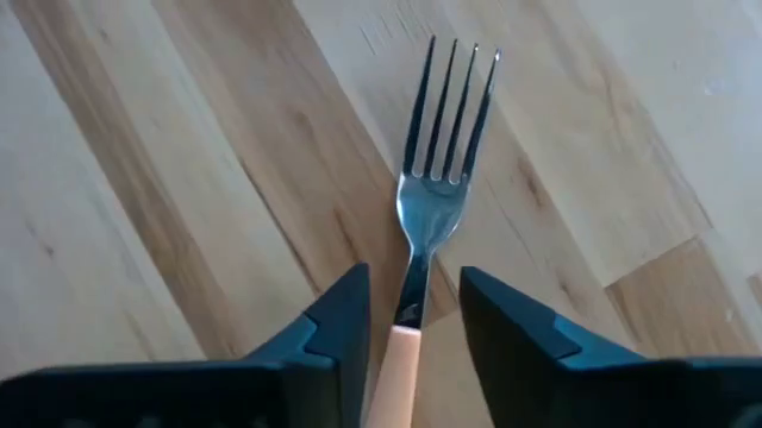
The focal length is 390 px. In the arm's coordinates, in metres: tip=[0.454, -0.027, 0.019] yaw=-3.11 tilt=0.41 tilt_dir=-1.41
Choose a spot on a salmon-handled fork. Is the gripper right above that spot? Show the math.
Salmon-handled fork: at (435, 203)
Going straight down, the gripper lands at: (423, 273)
Offset right in the image ~ 0.004 m
Offset up in the image ~ 0.023 m
Image right, in the arm's axes = (cos(yaw), sin(yaw)) = (cos(-3.11), sin(-3.11)) = (-1.000, -0.032)
Image up, in the arm's axes = (-sin(yaw), cos(yaw)) = (0.032, -1.000)
Move = offset right * image right + offset up * image up = 0.004 * (-1.000, -0.032) + 0.023 * (0.032, -1.000) = (-0.003, -0.023) m
Goal = tip + move = (0.454, -0.027) + (-0.003, -0.023) = (0.451, -0.050) m
Length of the move = sqrt((-0.003)**2 + (-0.023)**2) = 0.023 m
Lined up (within 0.02 m)? 0.023 >= 0.02, so no
